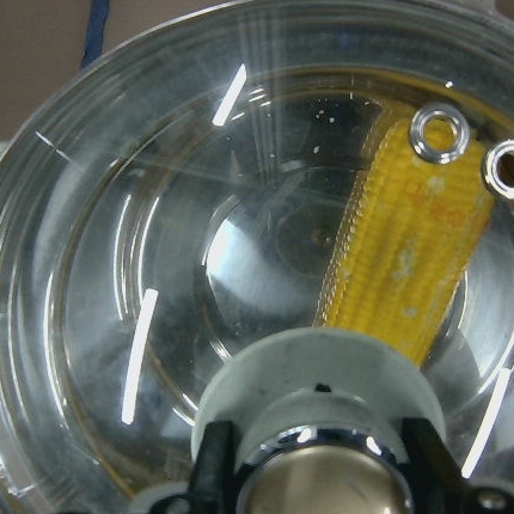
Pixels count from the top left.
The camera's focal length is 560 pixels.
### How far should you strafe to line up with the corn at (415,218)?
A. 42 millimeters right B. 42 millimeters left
A

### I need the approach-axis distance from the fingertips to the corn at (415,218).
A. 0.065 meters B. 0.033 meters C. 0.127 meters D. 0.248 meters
A

